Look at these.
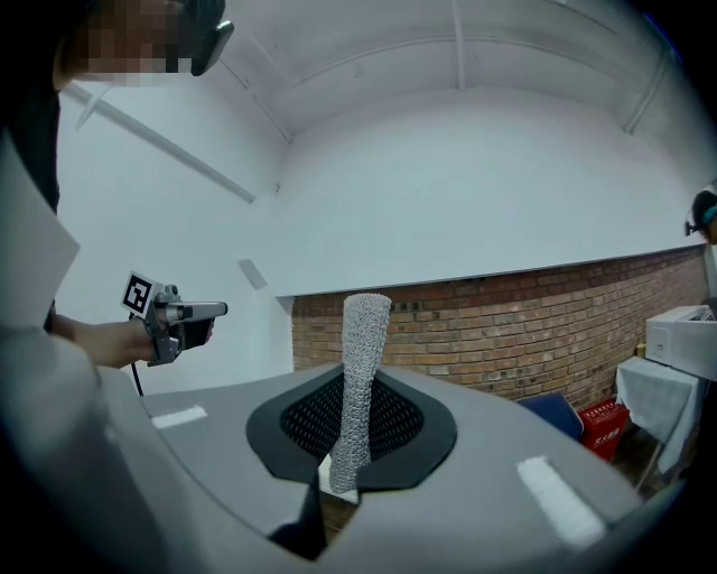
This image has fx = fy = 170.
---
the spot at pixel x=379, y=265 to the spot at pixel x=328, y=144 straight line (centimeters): 120.7
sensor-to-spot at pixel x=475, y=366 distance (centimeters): 70.8
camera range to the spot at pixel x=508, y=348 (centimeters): 66.0
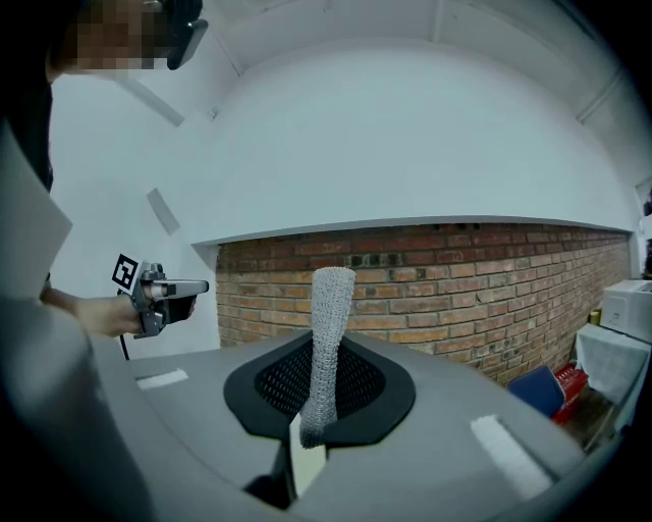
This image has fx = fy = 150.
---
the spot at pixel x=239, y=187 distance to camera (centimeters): 55.0
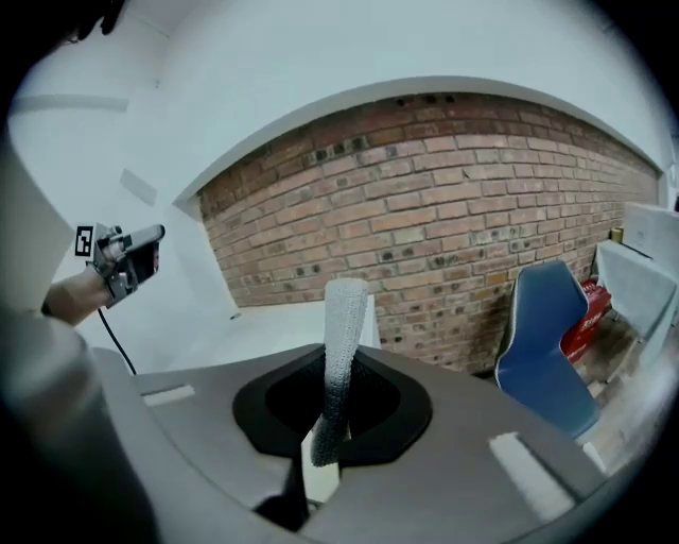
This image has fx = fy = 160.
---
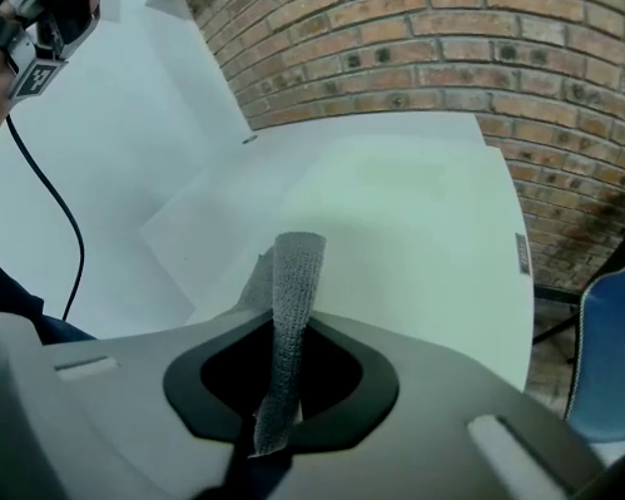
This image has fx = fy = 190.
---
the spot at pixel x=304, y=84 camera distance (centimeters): 44.2
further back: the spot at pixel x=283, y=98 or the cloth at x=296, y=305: spot at pixel x=283, y=98
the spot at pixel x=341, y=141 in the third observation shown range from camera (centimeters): 47.1
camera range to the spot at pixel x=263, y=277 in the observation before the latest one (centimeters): 73.5
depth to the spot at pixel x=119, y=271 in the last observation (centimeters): 45.4
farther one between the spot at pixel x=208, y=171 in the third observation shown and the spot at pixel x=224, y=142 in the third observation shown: spot at pixel x=208, y=171 in the third observation shown
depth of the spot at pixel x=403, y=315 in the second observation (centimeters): 50.4
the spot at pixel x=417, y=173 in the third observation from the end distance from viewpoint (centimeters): 40.4
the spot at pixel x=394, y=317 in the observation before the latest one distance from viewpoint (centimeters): 65.9
